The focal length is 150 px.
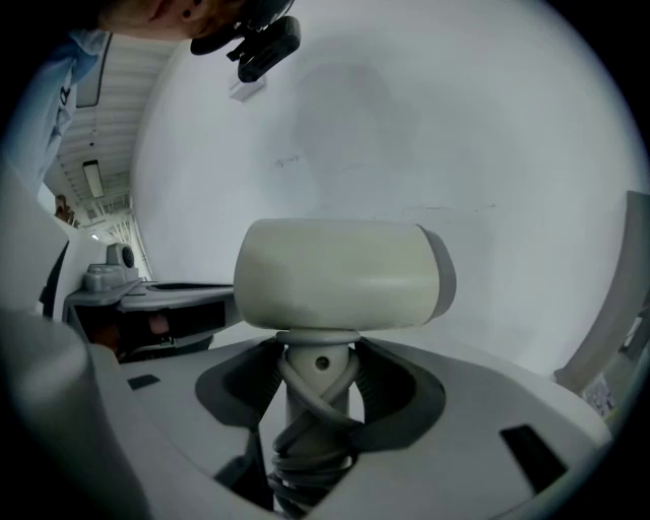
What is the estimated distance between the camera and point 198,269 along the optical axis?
0.545 m

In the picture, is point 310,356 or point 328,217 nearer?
point 310,356

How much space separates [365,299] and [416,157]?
10.01 inches

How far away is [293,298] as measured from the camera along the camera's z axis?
0.064 m

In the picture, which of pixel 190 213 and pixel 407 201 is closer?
pixel 407 201

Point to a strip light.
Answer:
(91, 177)

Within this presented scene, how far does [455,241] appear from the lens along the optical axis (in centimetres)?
21.1

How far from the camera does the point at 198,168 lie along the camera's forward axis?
40.4 cm

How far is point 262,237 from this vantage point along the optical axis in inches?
2.89

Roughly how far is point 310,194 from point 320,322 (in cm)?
27.6

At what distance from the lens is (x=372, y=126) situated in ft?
0.658

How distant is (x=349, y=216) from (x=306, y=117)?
0.217 meters

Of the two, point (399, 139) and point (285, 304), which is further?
point (399, 139)

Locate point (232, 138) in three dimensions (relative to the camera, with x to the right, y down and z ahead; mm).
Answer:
(-250, -327, 311)

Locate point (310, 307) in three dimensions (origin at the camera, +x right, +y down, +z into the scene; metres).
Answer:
(-0.006, 0.020, 0.064)

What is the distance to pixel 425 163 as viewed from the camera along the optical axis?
192 millimetres

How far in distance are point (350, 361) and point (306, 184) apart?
11.78 inches

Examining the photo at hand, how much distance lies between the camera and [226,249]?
1.520ft
